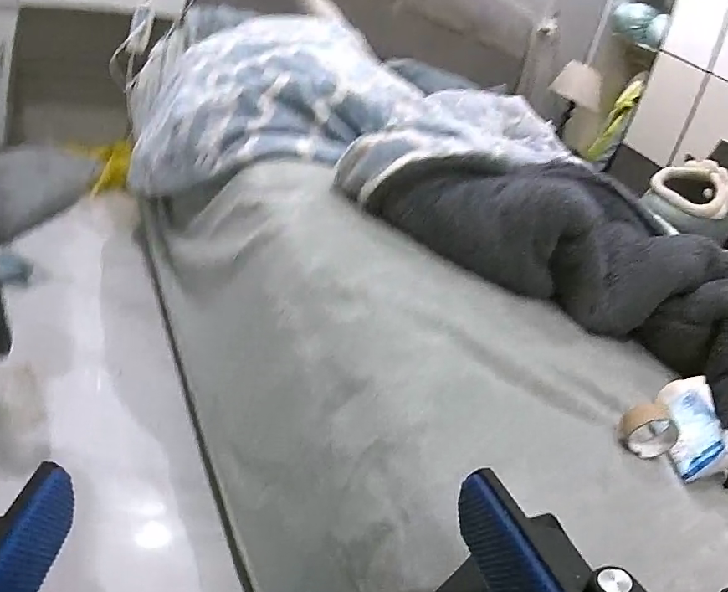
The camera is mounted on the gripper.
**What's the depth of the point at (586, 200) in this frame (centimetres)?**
54.9 centimetres.

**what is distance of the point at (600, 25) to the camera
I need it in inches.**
93.9 inches.

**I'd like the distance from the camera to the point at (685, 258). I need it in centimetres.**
55.5 centimetres.

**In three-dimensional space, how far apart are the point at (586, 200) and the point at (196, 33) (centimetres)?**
108.5 centimetres.

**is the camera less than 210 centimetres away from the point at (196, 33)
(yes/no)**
Yes.

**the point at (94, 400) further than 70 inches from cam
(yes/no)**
No.

